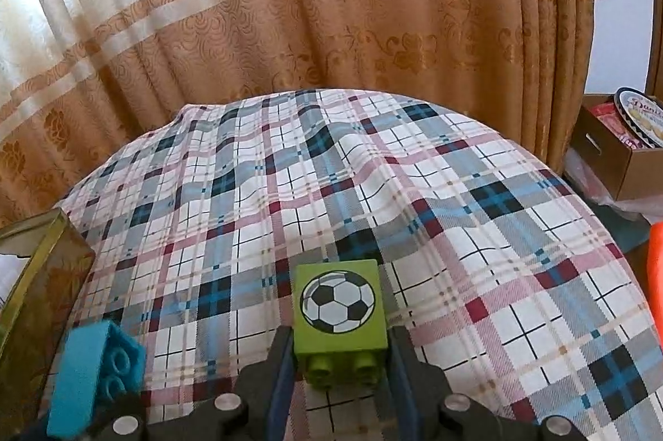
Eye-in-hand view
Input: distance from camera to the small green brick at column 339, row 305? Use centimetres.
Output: ~11.5 centimetres
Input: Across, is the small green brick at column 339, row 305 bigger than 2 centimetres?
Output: yes
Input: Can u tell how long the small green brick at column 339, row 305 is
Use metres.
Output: ~0.045 metres
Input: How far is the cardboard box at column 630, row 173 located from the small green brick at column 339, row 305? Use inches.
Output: ~30.2 inches
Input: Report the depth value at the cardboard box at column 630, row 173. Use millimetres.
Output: ~530 millimetres
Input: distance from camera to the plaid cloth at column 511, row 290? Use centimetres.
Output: ~13.1 centimetres
